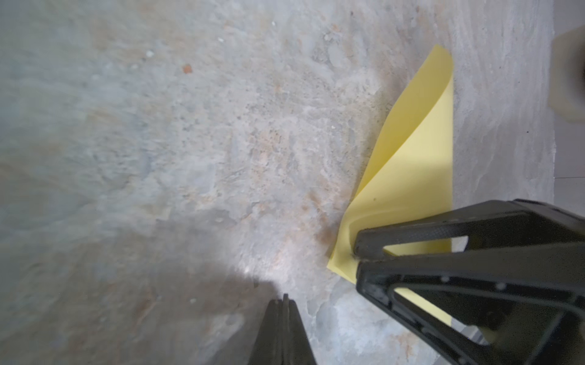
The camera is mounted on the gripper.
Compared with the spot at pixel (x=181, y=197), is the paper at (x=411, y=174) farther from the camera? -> yes
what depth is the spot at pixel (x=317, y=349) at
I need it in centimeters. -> around 10.4 centimeters
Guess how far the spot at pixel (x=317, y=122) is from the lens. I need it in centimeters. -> around 10.4 centimeters
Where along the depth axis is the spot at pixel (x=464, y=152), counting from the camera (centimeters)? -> around 18.8 centimeters
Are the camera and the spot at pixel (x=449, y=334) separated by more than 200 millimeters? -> no
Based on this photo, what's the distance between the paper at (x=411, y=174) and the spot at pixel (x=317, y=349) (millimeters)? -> around 100 millimeters
